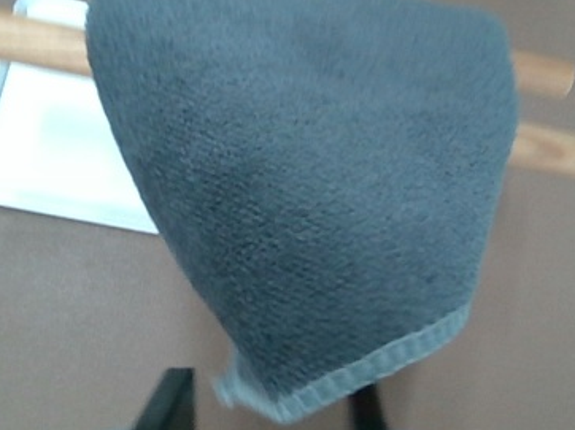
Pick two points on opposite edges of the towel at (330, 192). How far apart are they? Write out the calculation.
Actual span ≈ 8.6 cm
Opposite edges: (116, 138), (487, 233)
Apparent span = √((487 - 116)² + (233 - 138)²) = 383 px
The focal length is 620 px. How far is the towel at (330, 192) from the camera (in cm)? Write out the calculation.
Depth = focal length × actual span / apparent span = 620 × 8.6 / 383 = 13.9 cm
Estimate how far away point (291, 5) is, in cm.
14.9
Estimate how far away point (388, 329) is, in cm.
12.8
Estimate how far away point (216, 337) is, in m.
0.280
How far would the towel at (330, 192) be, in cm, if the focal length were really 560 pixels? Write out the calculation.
Depth = focal length × actual span / apparent span = 560 × 8.6 / 383 = 12.6 cm
